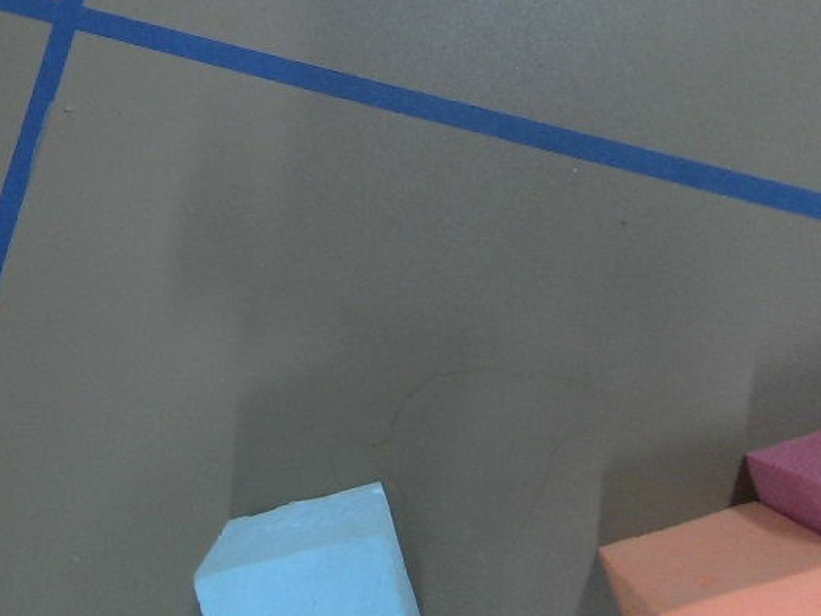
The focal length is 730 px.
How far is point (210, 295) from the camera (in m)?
0.289
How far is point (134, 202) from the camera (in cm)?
29.3
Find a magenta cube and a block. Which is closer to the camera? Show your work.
Magenta cube: pixel (787, 467), depth ≈ 24.9 cm
Block: pixel (311, 566), depth ≈ 22.2 cm
Compare the depths: 22.2 < 24.9
Closer to the camera: block
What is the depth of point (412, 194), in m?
0.286
